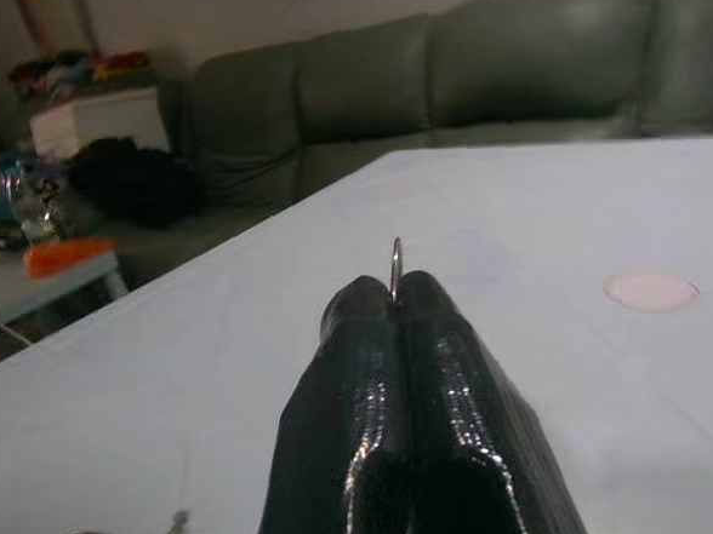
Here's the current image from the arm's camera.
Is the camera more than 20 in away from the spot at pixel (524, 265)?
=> no
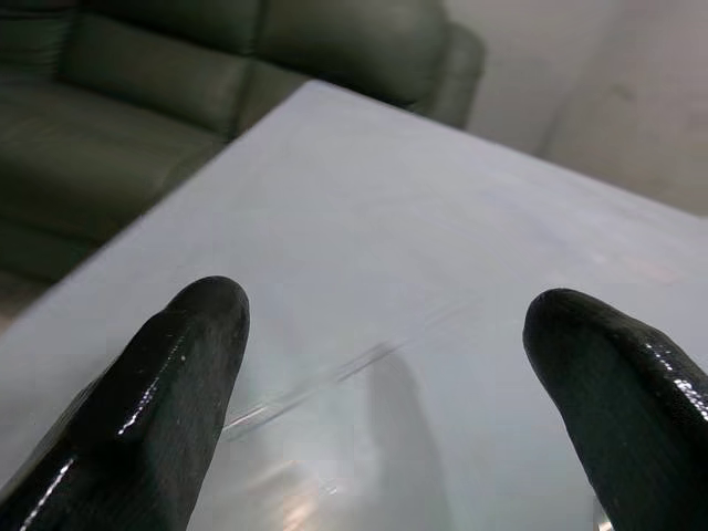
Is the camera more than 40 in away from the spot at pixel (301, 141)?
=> no
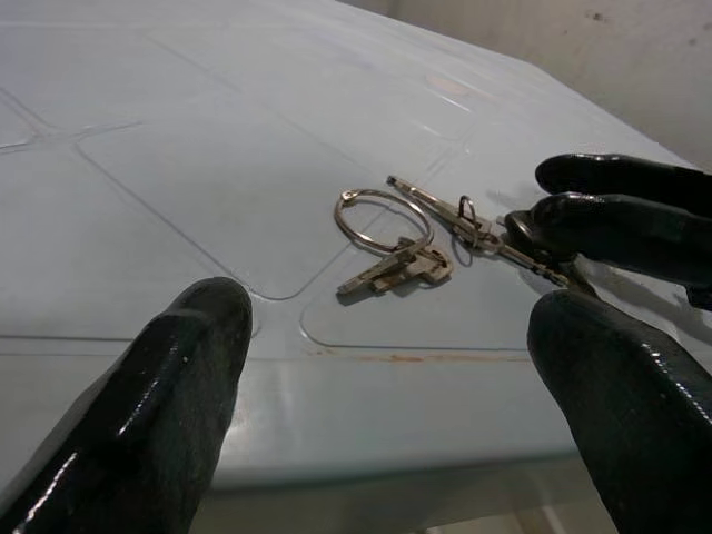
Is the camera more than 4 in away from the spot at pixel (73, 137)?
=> yes
